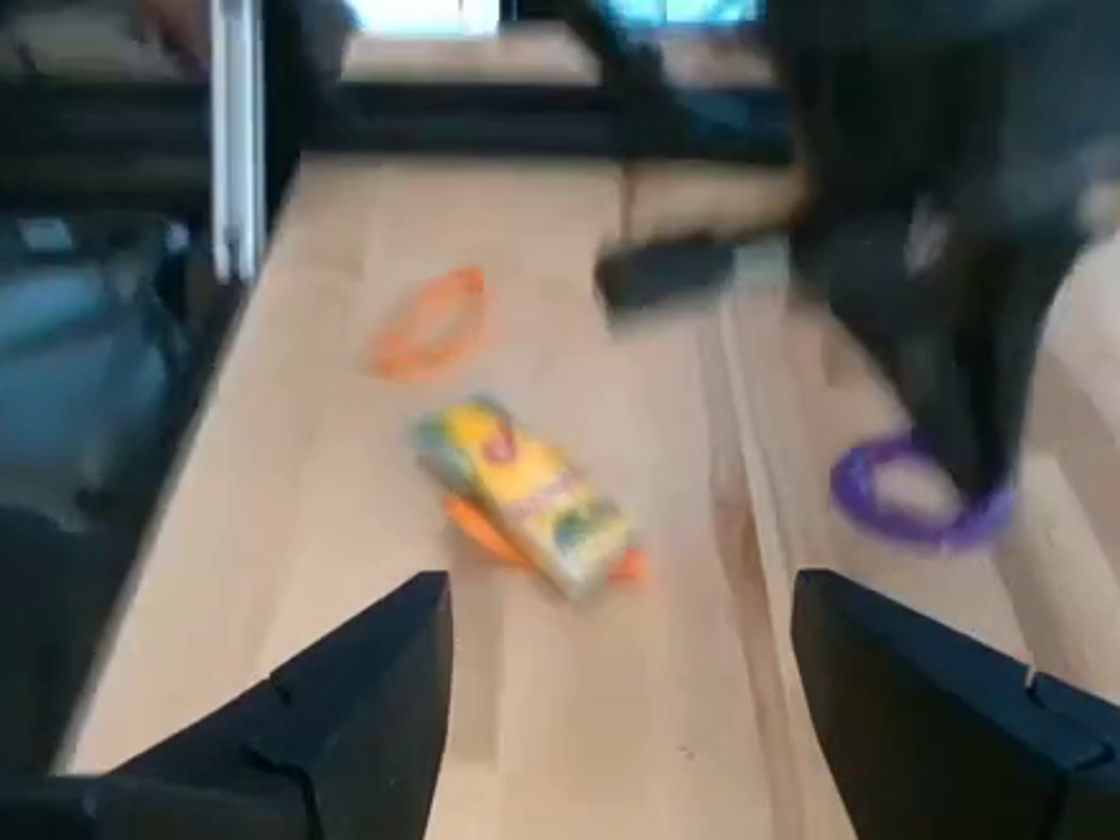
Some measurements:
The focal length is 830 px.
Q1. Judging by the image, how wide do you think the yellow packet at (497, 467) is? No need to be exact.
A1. 4 centimetres.

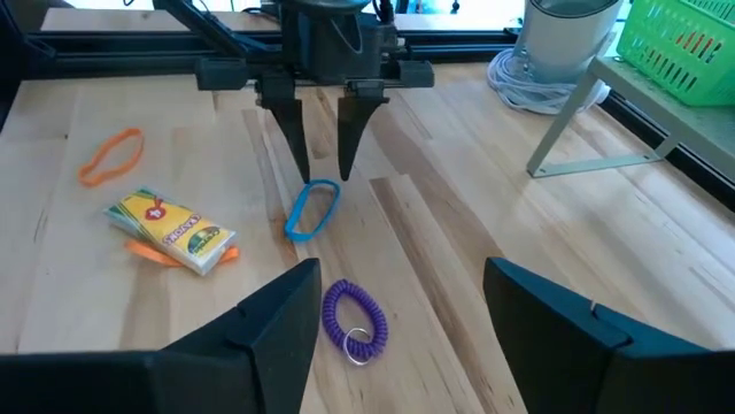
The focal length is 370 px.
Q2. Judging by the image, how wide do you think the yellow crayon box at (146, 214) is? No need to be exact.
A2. 4 centimetres.

